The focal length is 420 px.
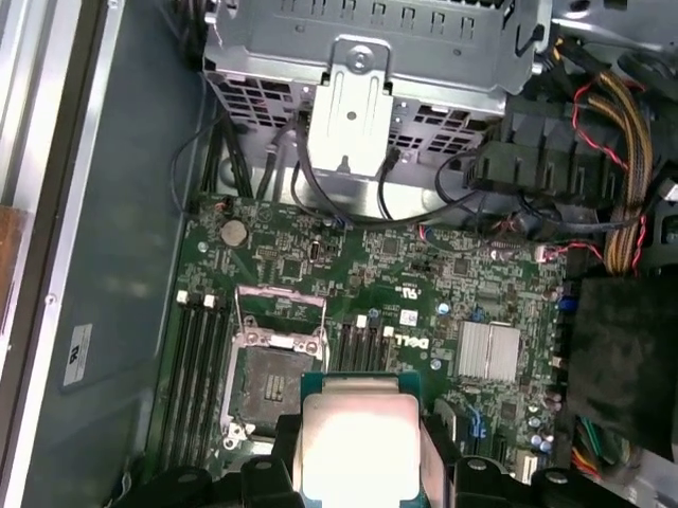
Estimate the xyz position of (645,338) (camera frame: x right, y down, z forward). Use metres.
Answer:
(0.177, 0.046, 0.239)

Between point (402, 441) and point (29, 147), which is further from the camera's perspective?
point (29, 147)

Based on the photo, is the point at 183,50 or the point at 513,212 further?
the point at 513,212

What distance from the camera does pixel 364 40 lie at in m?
0.262

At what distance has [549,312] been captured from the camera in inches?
13.08

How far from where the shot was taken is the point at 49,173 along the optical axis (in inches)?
7.24

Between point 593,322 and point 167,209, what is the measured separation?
307mm

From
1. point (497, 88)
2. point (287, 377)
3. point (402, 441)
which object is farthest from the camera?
point (287, 377)

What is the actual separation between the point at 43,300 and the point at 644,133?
0.325 metres

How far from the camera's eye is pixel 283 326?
32.9cm

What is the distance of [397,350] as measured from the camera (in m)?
0.328

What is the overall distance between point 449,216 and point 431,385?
0.450 feet

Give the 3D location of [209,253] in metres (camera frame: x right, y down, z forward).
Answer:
(-0.101, -0.004, 0.332)

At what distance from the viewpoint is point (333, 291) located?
13.02 inches

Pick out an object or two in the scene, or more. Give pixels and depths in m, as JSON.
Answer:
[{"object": "socket", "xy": [273, 381], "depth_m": 0.323}]

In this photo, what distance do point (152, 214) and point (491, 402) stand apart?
0.284m

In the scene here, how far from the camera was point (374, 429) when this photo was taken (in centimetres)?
14.9

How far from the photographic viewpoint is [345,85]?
0.260 m
